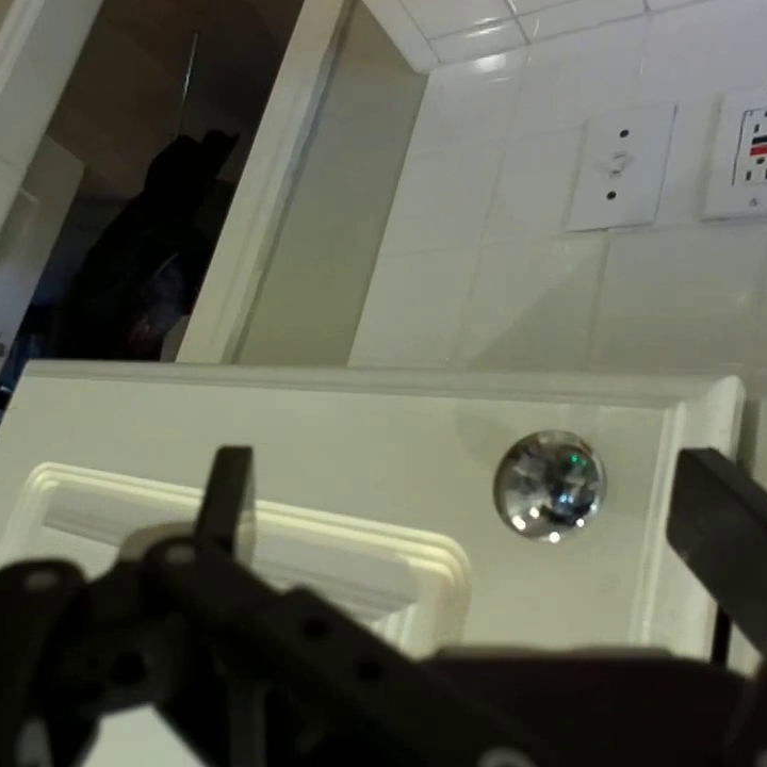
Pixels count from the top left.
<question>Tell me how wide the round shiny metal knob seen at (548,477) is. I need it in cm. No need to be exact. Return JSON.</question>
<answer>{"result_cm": 3}</answer>
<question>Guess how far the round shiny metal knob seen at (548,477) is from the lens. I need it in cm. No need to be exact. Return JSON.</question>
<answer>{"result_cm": 21}</answer>
